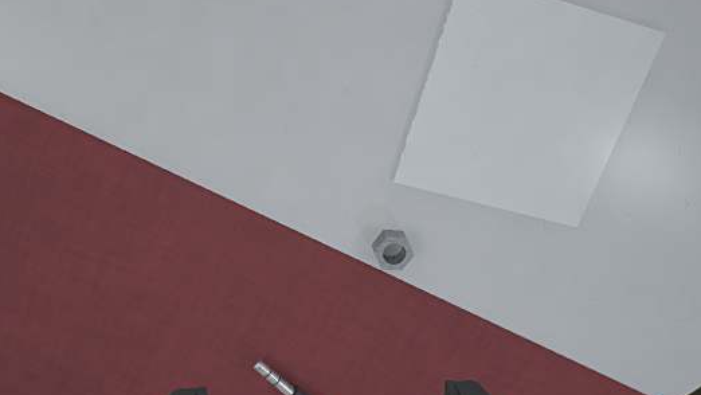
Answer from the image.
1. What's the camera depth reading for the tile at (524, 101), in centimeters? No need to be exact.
27 cm
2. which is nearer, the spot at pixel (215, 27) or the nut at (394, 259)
the spot at pixel (215, 27)
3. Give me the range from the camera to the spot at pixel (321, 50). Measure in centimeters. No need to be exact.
25 cm
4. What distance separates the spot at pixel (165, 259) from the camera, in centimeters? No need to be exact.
28 cm
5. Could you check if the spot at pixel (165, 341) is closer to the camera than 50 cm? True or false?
true
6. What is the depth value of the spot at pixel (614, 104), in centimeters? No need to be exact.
28 cm
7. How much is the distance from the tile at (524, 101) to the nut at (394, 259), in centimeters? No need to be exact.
11 cm
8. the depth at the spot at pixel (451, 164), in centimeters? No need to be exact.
28 cm
